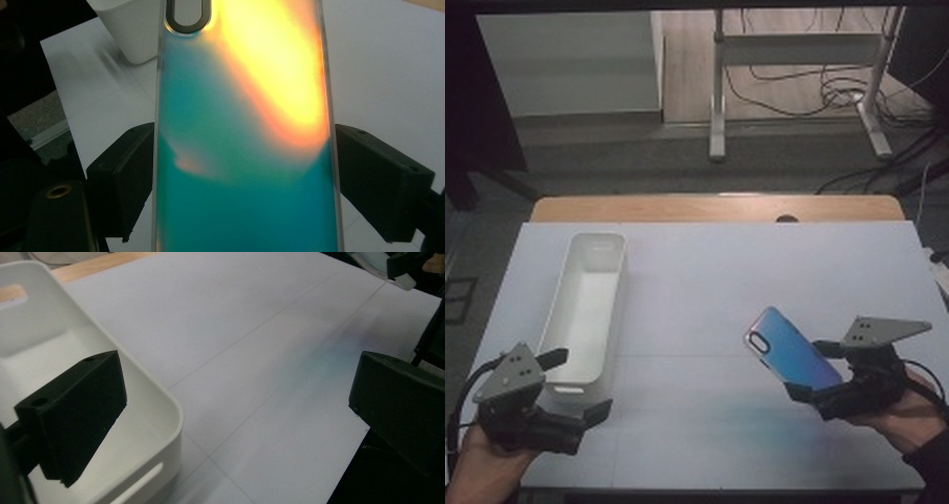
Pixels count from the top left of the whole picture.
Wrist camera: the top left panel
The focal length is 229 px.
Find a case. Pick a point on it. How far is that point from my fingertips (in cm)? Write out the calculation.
Where the fingertips would meet: at (240, 138), depth: about 11.2 cm
Case: at (247, 157), depth: about 8.3 cm
Ahead = object depth - fingertip depth = 8.3 - 11.2 = -2.9 cm
Right of the fingertips: about 0.0 cm
Down from the fingertips: about 0.5 cm
Distance = sqrt(ahead^2 + right^2 + down^2) = sqrt((-2.9)^2 + 0.0^2 + 0.5^2) = 2.9 cm
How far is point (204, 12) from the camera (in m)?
0.090
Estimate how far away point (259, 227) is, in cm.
7.9
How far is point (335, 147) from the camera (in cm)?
8.5
